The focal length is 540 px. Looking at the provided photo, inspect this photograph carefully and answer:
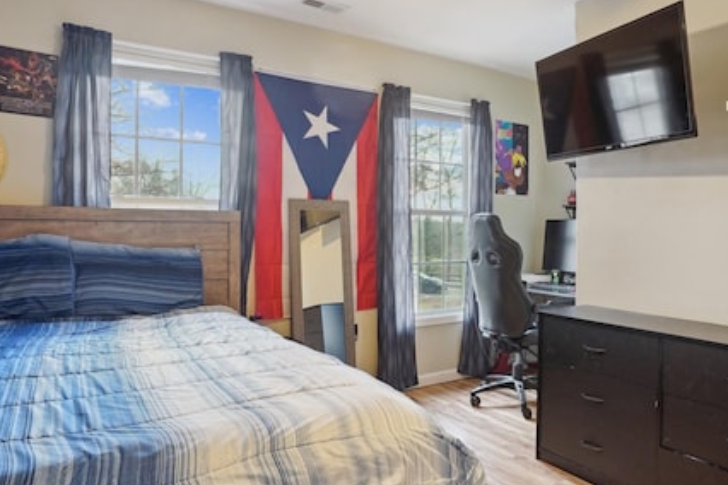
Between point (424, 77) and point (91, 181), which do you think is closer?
point (91, 181)

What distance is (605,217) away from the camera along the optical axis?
2.91 metres

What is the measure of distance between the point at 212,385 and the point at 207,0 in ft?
8.36

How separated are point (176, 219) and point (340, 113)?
1.30 metres

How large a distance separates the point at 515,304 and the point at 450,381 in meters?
1.09

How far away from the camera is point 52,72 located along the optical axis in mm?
2842

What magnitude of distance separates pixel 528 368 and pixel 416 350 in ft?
3.14

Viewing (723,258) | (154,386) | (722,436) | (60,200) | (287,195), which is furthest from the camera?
(287,195)

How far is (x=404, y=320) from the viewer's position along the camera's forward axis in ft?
12.6

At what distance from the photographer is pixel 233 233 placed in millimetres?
3157

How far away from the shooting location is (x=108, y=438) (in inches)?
44.5

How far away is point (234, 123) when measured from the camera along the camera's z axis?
3.24 metres

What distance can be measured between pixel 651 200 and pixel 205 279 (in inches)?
96.1

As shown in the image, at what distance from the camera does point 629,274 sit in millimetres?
2768

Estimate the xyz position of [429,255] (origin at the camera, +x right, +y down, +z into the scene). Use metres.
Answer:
(0.53, 0.10, 4.23)

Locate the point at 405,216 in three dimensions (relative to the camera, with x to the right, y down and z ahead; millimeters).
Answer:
(311, -193, 3846)

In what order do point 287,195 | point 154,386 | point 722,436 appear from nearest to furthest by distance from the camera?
1. point 154,386
2. point 722,436
3. point 287,195

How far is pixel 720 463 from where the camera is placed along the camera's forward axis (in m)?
1.95

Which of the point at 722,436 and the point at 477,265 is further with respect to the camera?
the point at 477,265

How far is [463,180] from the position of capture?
14.1 ft

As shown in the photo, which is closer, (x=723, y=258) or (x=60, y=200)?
(x=723, y=258)

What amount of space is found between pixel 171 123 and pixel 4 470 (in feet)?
8.31

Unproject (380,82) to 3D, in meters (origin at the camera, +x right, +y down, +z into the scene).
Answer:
(0.13, -1.14, 3.81)
